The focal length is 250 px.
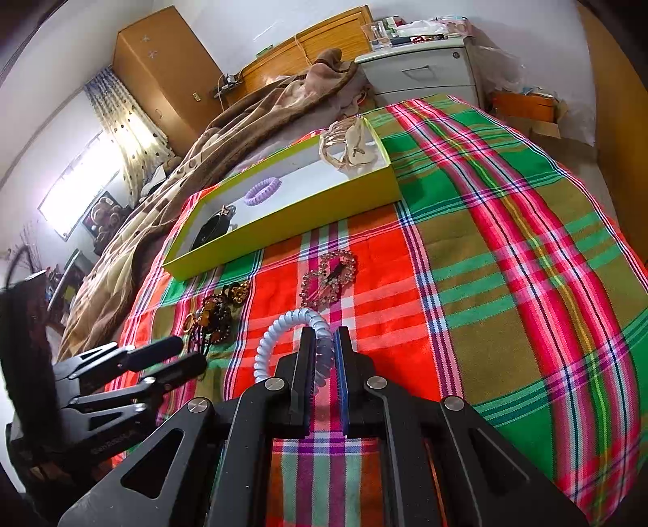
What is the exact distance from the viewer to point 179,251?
29.2cm

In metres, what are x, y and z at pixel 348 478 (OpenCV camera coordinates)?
(0.012, 0.100, 0.089)

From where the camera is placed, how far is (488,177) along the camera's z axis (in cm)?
16.2

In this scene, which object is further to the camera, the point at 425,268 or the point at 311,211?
the point at 311,211

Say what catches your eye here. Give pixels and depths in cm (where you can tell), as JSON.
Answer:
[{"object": "rhinestone brooch", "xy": [329, 276], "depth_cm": 17.7}, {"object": "yellow-green tray", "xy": [284, 215], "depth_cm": 20.4}, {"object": "purple spiral tie", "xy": [262, 189]}, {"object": "pale blue spiral hair tie", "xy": [284, 337]}, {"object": "plaid cloth", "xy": [506, 243], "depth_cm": 12.5}]

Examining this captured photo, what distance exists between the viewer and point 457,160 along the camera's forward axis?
0.611 feet

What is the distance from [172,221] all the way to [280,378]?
0.597 meters

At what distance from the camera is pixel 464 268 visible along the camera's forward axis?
13.2 centimetres

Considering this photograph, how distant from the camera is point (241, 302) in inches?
7.90

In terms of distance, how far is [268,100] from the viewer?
3.161 ft

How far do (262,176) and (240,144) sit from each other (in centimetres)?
39.4

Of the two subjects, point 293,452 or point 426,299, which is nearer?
point 293,452

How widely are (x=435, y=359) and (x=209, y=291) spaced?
20.8 centimetres

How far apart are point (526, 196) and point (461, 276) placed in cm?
9.3

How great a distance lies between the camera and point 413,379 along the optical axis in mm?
110

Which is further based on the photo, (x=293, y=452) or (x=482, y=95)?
(x=482, y=95)

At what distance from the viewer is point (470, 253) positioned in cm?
13.6

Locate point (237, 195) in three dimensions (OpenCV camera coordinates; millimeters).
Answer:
(-127, -115, 347)
